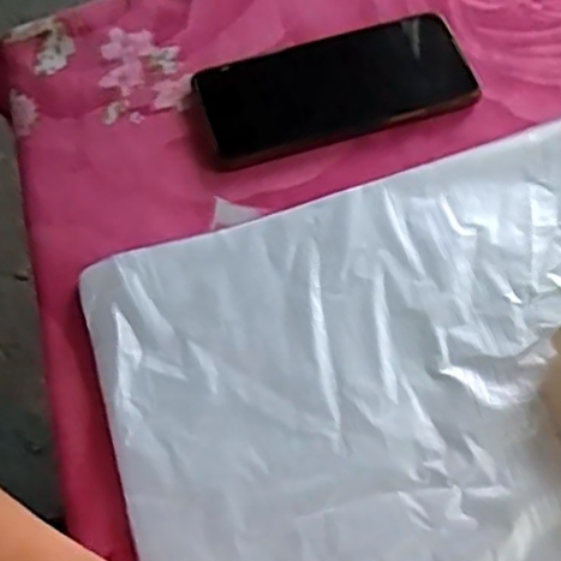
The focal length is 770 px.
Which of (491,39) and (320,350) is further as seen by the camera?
(491,39)

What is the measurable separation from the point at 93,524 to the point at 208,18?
32.0 centimetres

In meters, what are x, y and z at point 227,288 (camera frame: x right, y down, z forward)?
(-0.027, 0.005, 0.406)

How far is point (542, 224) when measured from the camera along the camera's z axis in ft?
1.36

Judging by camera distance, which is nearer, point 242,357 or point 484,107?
point 242,357

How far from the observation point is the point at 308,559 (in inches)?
13.13

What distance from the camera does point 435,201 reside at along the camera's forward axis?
0.42m

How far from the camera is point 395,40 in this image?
0.48 m

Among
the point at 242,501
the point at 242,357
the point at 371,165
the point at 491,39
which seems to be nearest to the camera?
the point at 242,501

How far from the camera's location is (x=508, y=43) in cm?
49.1

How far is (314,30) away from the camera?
50.0 cm

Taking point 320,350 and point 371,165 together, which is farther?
point 371,165

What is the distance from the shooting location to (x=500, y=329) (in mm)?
384

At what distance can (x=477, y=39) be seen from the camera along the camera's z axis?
1.619ft

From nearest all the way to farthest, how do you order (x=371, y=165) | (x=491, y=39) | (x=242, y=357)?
1. (x=242, y=357)
2. (x=371, y=165)
3. (x=491, y=39)

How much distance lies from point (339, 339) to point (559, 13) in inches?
10.73

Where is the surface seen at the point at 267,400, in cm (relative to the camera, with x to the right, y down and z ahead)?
(-0.6, 5.9, 37.3)

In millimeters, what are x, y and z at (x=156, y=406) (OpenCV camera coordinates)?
(-61, 63, 381)

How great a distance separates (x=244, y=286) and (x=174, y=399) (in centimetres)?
6.9

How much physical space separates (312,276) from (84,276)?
122mm

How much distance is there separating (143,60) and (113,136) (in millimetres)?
56

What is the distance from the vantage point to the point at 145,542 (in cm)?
34.3

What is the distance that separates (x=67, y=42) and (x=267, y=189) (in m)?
0.17
